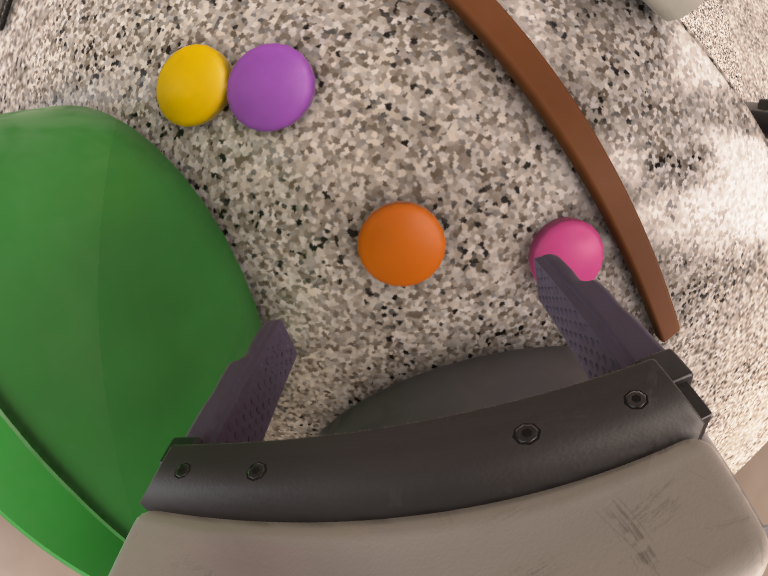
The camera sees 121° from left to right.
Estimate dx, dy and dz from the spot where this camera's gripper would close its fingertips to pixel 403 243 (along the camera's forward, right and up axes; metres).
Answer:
(0.107, 0.004, 0.041)

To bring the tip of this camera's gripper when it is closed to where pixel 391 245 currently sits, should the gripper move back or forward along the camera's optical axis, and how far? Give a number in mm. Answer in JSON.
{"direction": "forward", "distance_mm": 108}

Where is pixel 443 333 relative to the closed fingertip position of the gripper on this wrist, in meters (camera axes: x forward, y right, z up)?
(0.158, 0.041, -0.030)

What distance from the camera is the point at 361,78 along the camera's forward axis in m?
0.224

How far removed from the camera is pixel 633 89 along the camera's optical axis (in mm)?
208

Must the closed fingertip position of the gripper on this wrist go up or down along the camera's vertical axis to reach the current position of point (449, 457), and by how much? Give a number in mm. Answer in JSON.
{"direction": "down", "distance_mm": 19}

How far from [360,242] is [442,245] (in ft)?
0.195

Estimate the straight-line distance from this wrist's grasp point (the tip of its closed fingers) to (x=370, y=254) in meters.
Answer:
0.119

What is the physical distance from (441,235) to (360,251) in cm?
6.0

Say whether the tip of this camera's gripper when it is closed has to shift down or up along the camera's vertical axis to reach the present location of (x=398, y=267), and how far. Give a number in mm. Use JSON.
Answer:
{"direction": "up", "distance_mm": 24}

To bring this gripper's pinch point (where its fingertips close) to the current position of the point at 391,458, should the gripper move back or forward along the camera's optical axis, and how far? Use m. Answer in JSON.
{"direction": "back", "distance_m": 0.094}

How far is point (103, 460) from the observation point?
115mm

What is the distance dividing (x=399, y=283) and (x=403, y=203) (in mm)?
60

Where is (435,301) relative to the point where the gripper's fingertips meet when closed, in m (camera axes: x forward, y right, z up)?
(0.145, 0.032, -0.002)

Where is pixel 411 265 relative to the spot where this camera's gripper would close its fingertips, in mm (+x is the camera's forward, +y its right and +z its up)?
(114, 10, 26)

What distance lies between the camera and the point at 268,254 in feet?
0.935

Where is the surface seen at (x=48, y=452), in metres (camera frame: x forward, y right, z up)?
(0.090, -0.133, -0.065)

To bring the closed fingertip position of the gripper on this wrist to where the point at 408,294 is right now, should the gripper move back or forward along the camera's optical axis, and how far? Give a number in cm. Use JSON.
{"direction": "forward", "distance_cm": 14.3}

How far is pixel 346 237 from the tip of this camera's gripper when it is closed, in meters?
0.139

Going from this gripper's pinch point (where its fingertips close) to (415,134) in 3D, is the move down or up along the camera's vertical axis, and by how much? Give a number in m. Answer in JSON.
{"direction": "up", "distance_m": 0.117}
